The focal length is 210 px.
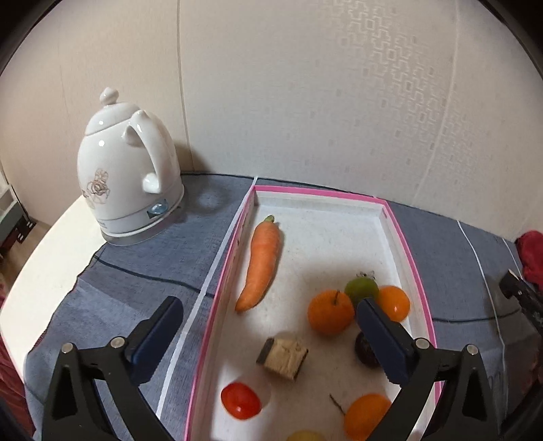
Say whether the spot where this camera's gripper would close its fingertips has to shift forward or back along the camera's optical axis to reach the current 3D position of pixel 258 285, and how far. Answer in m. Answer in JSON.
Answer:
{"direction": "forward", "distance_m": 0.052}

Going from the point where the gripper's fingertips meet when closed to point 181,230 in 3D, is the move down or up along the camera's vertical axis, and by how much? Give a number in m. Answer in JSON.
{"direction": "up", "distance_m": 0.042}

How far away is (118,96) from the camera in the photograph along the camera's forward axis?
6.54 inches

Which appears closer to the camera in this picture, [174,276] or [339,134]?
[174,276]

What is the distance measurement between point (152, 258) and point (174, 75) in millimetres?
275

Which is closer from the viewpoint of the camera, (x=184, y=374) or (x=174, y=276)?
(x=184, y=374)

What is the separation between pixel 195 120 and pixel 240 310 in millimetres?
287

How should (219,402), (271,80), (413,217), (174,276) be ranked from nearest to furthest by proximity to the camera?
(219,402)
(174,276)
(271,80)
(413,217)

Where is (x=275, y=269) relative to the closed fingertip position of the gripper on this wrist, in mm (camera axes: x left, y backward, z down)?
(-6, -82, -1)

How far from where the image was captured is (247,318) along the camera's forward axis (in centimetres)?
17.5

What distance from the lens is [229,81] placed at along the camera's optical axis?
0.230m

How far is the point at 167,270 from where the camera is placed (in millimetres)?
206

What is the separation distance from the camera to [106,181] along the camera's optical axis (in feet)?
0.566

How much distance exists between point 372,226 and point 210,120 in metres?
0.287

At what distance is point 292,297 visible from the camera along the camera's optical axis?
191 mm

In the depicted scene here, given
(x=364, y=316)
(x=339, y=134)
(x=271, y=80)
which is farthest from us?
(x=339, y=134)

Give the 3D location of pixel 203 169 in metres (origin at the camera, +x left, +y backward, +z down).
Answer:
(0.118, -0.347, -0.120)

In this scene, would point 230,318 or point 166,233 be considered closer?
point 230,318

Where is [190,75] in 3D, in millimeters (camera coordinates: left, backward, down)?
(117, -226, -241)

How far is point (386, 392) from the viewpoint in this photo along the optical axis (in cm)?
11.9

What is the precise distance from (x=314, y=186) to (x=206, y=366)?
29.0 centimetres

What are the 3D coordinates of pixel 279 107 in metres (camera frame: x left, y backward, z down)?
(-0.014, -0.248, -0.179)

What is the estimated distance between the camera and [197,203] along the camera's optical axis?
0.957 feet

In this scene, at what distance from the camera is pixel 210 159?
1.084 ft

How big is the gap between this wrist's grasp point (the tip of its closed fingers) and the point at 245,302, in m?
0.054

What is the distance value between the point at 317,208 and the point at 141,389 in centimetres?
29.5

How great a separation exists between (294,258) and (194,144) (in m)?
0.252
